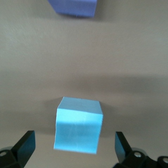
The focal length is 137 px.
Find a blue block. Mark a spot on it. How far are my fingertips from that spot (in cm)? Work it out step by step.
Where the fingertips would meet: pixel (76, 134), depth ≈ 16.4 cm
Blue block: pixel (78, 124), depth ≈ 17.5 cm
Ahead = object depth − fingertip depth = 17.5 − 16.4 = 1.1 cm
Right of the fingertips ≈ 0.2 cm
Down from the fingertips ≈ -0.9 cm
Distance = √(ahead² + right² + down²) = √(1.1² + 0.2² + (-0.9)²) = 1.4 cm
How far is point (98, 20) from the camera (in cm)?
21.4
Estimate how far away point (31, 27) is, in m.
0.214
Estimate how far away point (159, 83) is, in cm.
23.5
